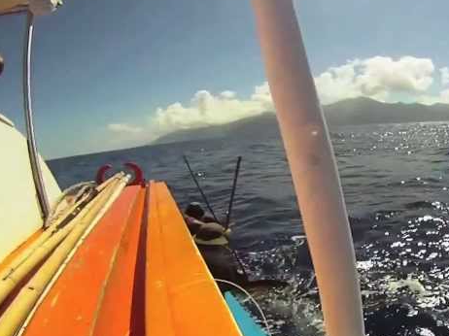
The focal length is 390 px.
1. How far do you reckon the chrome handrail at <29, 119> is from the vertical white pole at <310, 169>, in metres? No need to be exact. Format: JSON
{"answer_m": 1.9}
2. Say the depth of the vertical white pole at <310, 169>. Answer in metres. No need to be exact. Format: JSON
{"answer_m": 0.6}
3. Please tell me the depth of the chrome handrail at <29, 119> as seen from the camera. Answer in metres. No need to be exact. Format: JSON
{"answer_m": 2.0}
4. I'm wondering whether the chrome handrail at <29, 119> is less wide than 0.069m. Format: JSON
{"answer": true}
